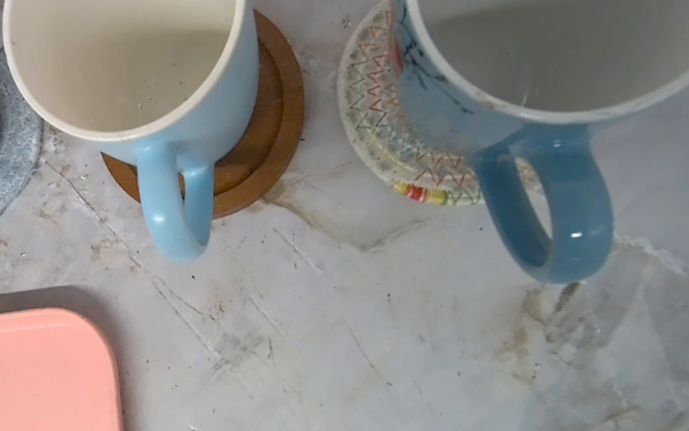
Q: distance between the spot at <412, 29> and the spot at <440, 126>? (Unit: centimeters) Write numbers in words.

four centimetres

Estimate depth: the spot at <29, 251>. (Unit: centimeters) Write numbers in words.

twenty-five centimetres

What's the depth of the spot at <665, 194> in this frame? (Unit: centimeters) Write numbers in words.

twenty-seven centimetres

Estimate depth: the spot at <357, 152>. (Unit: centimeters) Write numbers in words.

twenty-six centimetres

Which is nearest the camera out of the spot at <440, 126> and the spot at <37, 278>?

the spot at <440, 126>

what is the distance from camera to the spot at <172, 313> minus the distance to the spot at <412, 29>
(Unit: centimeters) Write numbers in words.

nine centimetres

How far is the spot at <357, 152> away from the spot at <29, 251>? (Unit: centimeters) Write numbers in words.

eighteen centimetres

